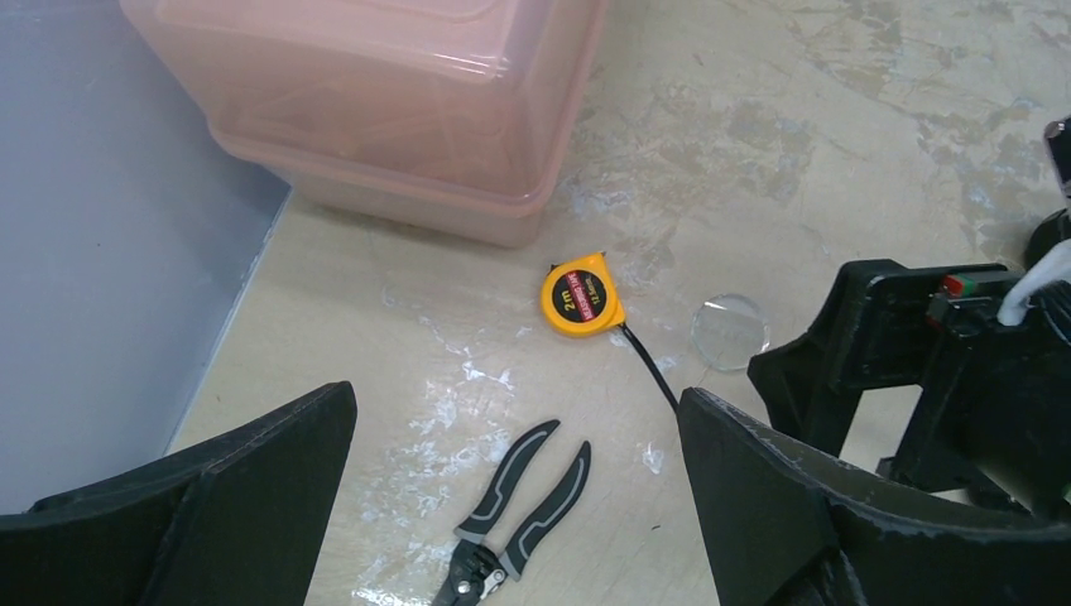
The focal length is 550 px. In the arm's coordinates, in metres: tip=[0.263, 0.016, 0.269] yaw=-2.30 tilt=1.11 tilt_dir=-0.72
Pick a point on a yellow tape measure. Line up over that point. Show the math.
Yellow tape measure: pixel (581, 306)
Spot straight below the gripper: (533, 433)
Error right in the picture ~ 0.035 m
Error up in the picture ~ 0.090 m
Picture right, in the arm's axes = (cos(yaw), sin(yaw)) = (cos(-2.30), sin(-2.30)) = (-0.666, -0.746)
Picture up, in the arm's axes = (-sin(yaw), cos(yaw)) = (0.746, -0.666)
Move = error right * picture right + error up * picture up = 0.035 * (-0.666, -0.746) + 0.090 * (0.746, -0.666) = (0.044, -0.086) m
Goal = tip + move = (0.263, 0.016) + (0.044, -0.086) = (0.307, -0.070) m
Distance to move = sqrt(0.044**2 + (-0.086)**2) = 0.097 m
Lined up to begin with (within 0.02 m)? 0.097 >= 0.02, so no
